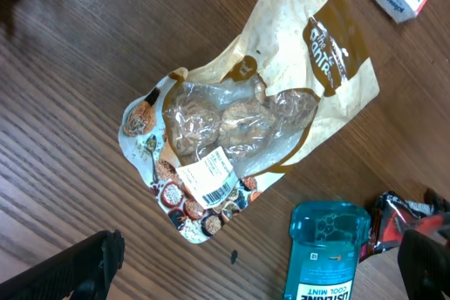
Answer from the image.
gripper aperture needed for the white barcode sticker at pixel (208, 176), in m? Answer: about 0.037m
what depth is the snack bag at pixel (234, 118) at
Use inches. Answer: about 8.2in
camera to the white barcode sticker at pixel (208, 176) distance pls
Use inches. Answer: about 8.5in
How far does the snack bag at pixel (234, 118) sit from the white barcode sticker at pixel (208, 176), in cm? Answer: about 4.8cm
